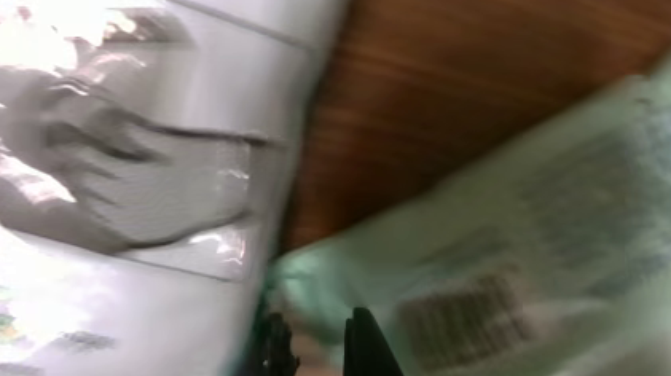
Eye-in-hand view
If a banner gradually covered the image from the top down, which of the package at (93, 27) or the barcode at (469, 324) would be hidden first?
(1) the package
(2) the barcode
(1)

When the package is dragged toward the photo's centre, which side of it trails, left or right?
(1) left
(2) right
(1)

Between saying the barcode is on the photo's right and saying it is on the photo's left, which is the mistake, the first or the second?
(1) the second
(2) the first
(1)

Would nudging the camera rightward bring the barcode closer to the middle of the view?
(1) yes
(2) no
(1)

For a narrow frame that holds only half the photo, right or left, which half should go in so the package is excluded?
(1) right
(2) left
(1)

